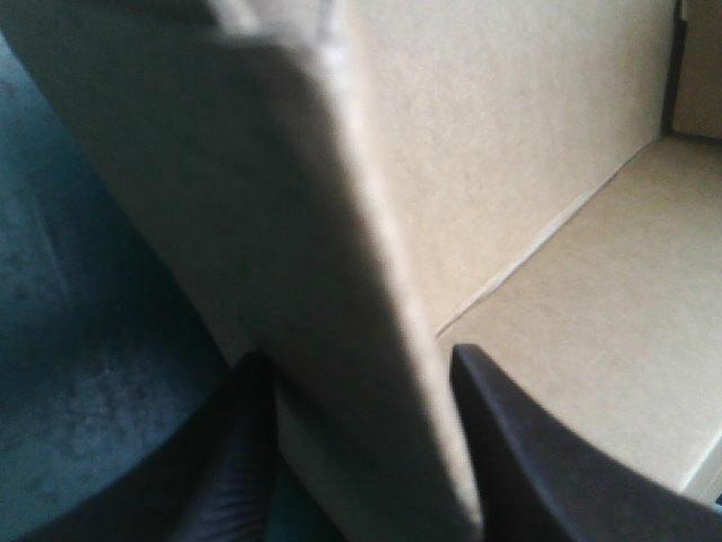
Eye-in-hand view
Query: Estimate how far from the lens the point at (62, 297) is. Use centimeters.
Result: ~16.1 cm
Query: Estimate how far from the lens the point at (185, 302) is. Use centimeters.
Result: ~18.2 cm
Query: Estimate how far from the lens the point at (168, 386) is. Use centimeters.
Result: ~18.2 cm
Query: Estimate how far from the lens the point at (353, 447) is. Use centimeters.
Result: ~11.1 cm
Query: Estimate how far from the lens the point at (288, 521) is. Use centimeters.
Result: ~21.6 cm
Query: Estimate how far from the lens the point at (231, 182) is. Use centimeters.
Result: ~7.1 cm
